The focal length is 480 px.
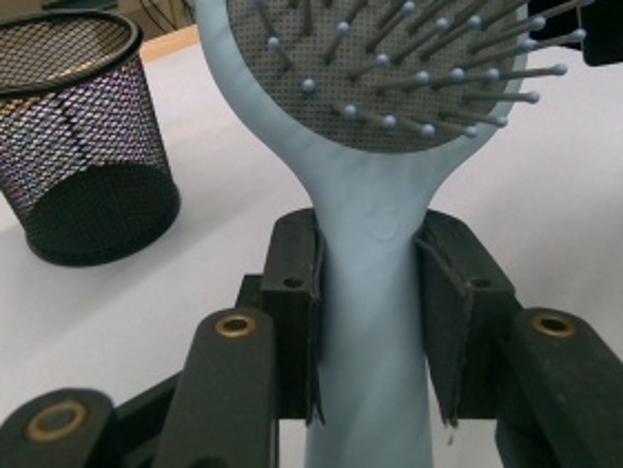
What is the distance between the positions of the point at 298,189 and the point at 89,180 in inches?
4.48

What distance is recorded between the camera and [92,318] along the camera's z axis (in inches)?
8.67

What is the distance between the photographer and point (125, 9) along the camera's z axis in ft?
4.687

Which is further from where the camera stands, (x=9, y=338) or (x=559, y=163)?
(x=559, y=163)

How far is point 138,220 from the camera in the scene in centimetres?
24.4

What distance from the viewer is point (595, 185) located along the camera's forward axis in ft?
0.893

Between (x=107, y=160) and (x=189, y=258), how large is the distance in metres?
0.062

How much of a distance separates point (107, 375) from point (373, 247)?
0.508ft

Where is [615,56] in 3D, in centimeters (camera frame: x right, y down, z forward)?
(9.3, -5.4, 14.3)

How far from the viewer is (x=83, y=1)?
1.332 metres

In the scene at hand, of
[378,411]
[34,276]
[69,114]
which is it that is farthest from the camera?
[34,276]

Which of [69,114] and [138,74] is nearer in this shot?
[69,114]

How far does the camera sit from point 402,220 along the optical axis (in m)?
0.088

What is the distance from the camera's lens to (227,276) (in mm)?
236

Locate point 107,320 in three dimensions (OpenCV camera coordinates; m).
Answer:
(-0.092, 0.039, 0.219)

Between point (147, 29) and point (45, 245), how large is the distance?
58.04 inches

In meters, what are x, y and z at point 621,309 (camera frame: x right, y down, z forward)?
(0.135, 0.033, 0.208)

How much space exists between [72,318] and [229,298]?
7.2cm

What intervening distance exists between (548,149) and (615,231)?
7.8 centimetres

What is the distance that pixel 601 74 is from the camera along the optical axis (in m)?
0.372

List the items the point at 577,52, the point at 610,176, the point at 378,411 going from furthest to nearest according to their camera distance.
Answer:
1. the point at 577,52
2. the point at 610,176
3. the point at 378,411

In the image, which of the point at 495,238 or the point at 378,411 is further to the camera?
the point at 495,238

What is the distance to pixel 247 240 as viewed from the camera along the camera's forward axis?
0.254m
